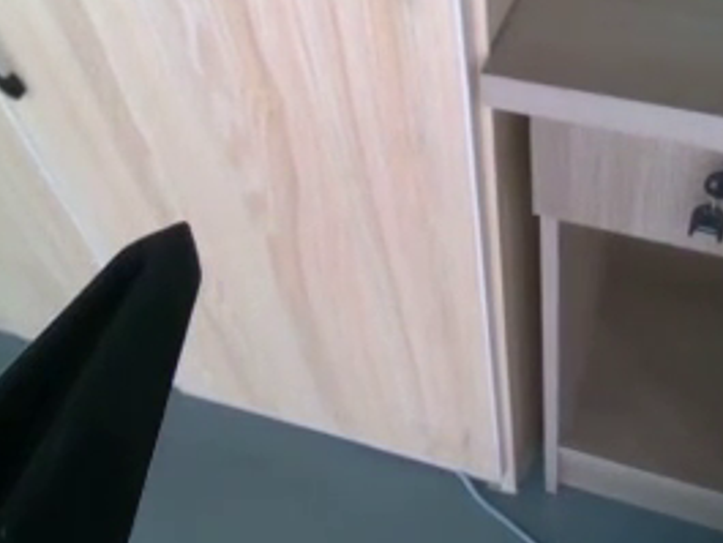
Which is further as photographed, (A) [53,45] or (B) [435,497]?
(B) [435,497]

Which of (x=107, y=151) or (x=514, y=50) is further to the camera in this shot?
(x=107, y=151)

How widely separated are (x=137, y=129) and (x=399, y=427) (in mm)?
414

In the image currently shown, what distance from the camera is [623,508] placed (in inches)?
39.56

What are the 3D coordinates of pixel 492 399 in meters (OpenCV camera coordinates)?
(0.124, 0.120, 0.832)

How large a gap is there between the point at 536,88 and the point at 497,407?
1.300 feet

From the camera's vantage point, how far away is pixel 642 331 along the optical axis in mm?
1001

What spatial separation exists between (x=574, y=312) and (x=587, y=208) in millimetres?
218

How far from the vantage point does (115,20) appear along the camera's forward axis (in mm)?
629

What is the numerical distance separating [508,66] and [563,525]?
0.638m

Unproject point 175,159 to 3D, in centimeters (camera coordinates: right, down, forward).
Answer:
(-14.3, -8.8, 72.5)

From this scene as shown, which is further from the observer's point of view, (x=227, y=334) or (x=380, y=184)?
(x=227, y=334)

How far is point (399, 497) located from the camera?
1.064 metres

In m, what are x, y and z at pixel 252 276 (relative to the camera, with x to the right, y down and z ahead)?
(-0.095, 0.005, 0.817)

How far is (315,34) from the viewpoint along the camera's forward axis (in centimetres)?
56.8

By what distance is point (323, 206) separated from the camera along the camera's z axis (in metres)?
0.701

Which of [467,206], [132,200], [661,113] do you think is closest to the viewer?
[661,113]

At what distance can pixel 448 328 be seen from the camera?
76.7cm

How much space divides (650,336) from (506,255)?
0.390 meters

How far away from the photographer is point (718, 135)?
0.501 metres

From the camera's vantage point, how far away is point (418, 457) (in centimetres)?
98.0

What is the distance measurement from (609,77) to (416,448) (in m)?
0.548

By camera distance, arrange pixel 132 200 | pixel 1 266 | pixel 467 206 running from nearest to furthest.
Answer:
pixel 467 206 → pixel 132 200 → pixel 1 266
